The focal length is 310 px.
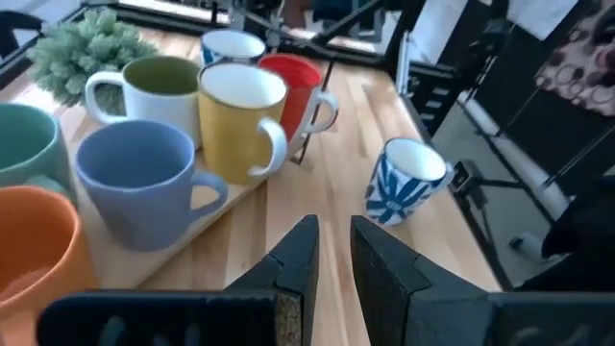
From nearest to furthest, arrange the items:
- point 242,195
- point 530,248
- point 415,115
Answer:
point 242,195 < point 415,115 < point 530,248

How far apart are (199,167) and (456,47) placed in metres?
3.02

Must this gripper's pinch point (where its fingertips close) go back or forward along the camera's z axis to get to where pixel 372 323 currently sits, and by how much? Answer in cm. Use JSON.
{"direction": "back", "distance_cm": 2.8}

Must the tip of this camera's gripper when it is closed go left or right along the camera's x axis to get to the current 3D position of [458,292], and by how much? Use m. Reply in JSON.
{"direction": "right", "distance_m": 0.018}

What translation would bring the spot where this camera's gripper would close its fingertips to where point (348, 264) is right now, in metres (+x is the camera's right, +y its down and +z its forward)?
(0.039, 0.093, 0.280)

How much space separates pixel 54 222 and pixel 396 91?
721 millimetres

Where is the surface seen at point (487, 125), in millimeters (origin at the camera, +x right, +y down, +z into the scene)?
(1463, -411, 2538)

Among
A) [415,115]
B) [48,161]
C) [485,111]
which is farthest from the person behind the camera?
[485,111]

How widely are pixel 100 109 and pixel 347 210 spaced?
363 mm

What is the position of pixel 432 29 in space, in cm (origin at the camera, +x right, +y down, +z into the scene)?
(123.7, -146.5, 309.6)

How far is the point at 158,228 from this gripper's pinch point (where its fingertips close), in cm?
21.9

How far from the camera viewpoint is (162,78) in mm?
390

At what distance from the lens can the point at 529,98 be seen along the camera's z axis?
217.4cm

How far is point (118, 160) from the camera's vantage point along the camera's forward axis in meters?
0.28

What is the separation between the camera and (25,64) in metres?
0.52

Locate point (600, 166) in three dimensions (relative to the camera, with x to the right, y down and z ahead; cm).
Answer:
(169.4, -5.1, 179.4)

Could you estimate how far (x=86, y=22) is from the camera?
0.40 metres

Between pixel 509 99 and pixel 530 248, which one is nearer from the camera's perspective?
pixel 530 248

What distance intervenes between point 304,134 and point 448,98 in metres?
0.63

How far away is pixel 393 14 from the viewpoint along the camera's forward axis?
2.526 ft

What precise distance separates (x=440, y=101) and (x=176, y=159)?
0.81 metres

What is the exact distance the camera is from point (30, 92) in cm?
47.6

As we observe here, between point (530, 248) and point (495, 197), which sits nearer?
point (530, 248)

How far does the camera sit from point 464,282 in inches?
2.46

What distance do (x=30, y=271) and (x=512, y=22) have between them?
9.464 ft

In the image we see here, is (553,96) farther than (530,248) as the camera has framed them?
Yes

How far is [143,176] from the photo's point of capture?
311 mm
